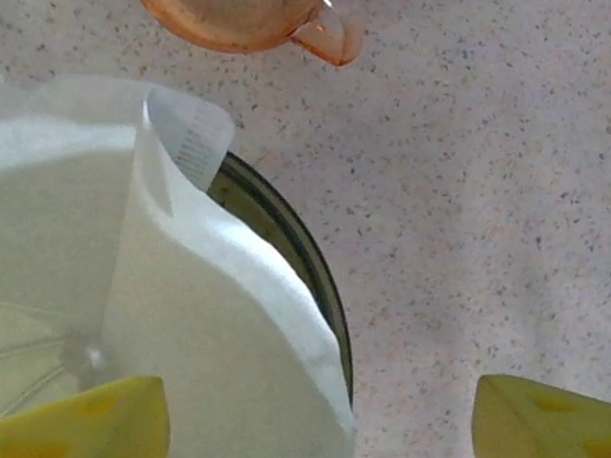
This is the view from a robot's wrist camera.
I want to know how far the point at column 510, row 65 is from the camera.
332 mm
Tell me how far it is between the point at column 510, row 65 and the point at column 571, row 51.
43 mm
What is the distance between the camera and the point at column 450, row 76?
322 mm
